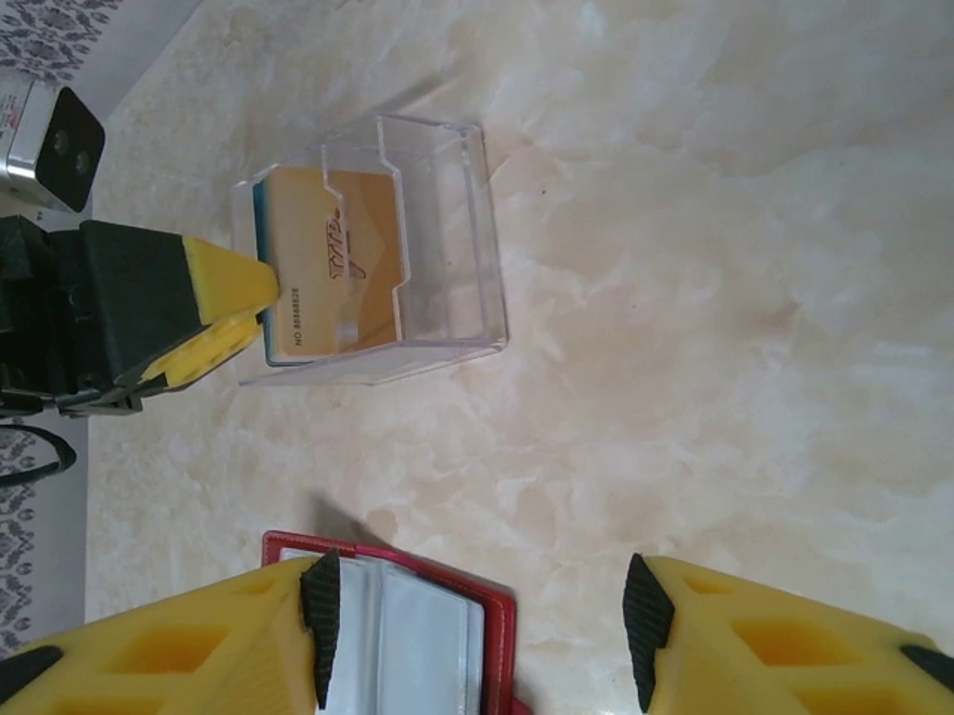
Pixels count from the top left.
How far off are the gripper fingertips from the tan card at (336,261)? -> 19.5 cm
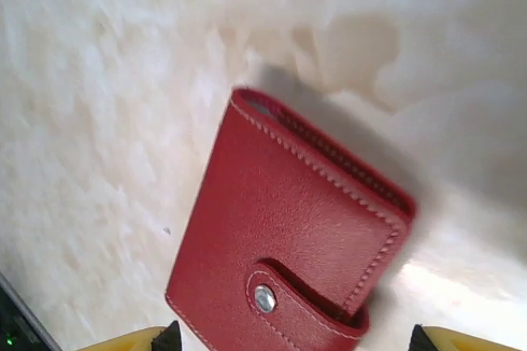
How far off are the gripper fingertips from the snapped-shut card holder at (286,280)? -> 4.7 cm
